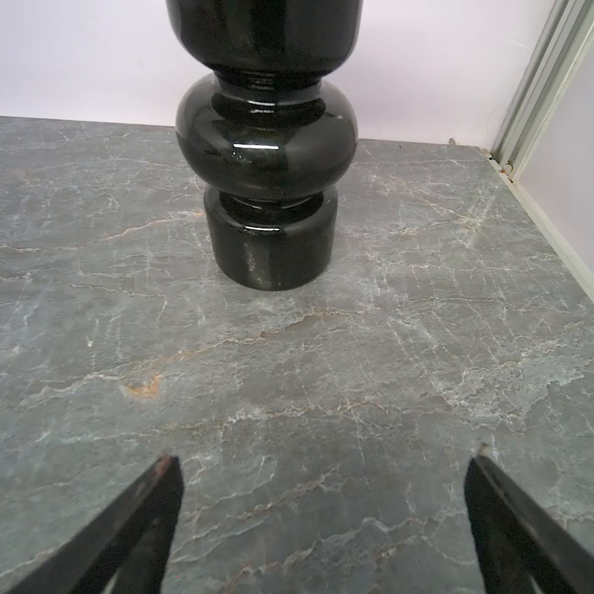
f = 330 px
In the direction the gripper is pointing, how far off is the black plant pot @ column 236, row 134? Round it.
about 11 centimetres

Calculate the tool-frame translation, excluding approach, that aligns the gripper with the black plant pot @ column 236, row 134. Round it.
4 centimetres left / 8 centimetres up

